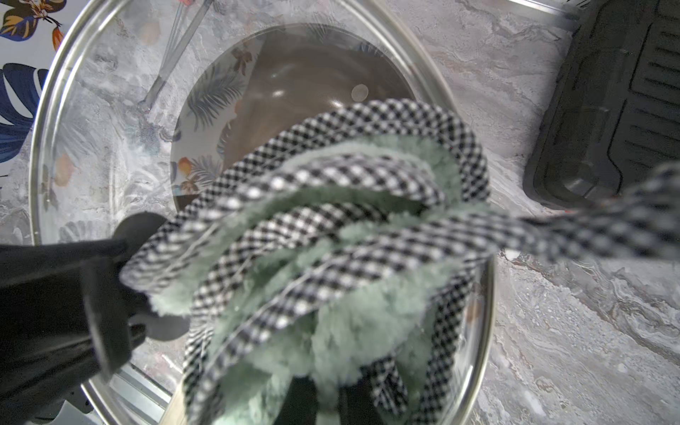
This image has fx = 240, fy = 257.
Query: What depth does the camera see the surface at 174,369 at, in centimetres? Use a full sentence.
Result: Looking through the camera, the surface at 174,369 is about 35.1 cm away.
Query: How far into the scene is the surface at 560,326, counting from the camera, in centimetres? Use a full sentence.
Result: The surface at 560,326 sits 31.2 cm from the camera.
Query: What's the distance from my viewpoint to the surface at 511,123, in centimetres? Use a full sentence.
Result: The surface at 511,123 has a depth from the camera of 34.3 cm.
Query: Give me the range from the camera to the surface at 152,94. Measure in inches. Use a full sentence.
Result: Relative to the camera, the surface at 152,94 sits at a depth of 15.7 in.
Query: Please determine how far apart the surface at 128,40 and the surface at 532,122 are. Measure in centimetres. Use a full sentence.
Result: The Euclidean distance from the surface at 128,40 to the surface at 532,122 measures 66.3 cm.
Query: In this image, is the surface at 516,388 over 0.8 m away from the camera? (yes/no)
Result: no
